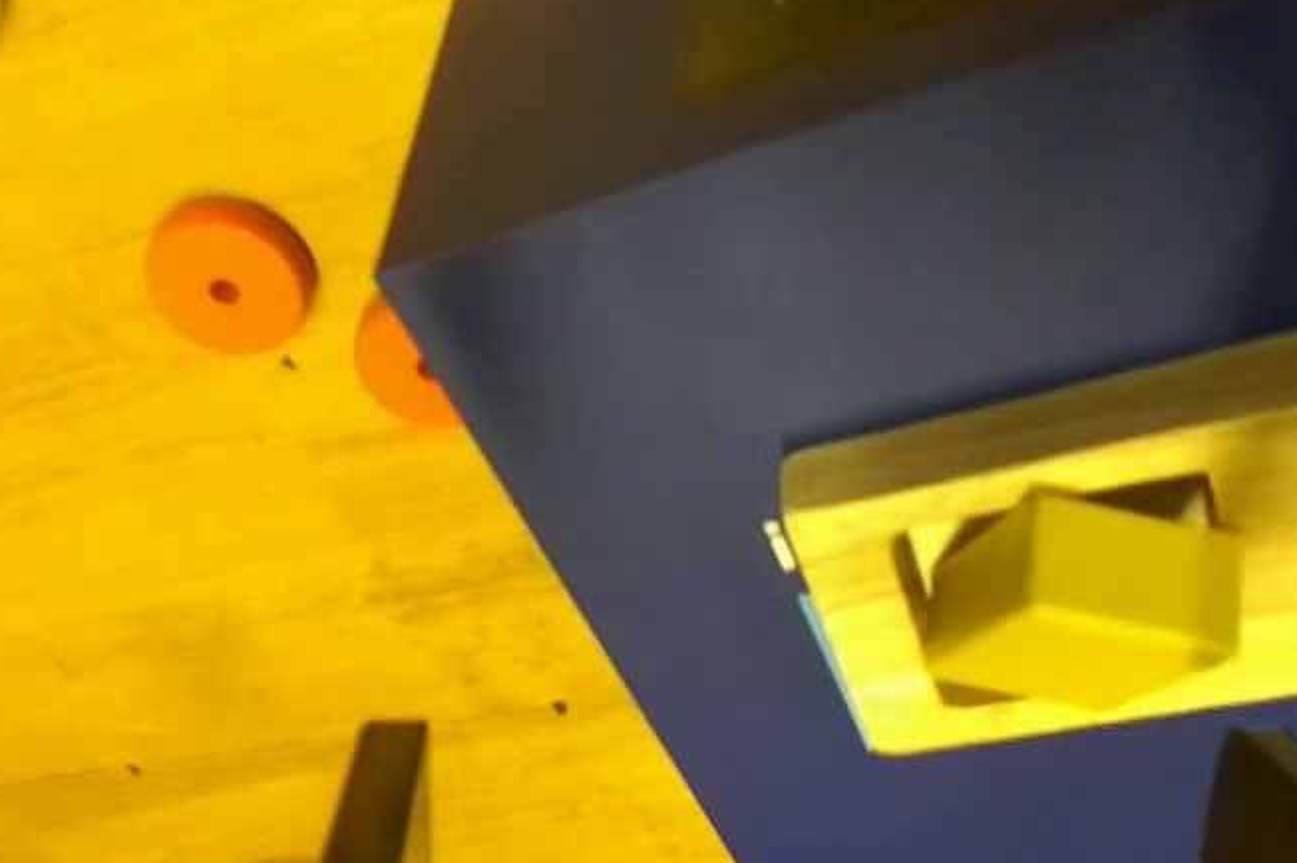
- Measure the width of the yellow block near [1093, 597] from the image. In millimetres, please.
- ~38 mm
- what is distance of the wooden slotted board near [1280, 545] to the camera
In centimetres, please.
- ~18.7 cm
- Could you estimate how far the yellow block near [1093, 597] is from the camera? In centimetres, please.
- ~17.4 cm
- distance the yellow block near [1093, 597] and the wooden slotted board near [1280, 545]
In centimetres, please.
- ~3.2 cm
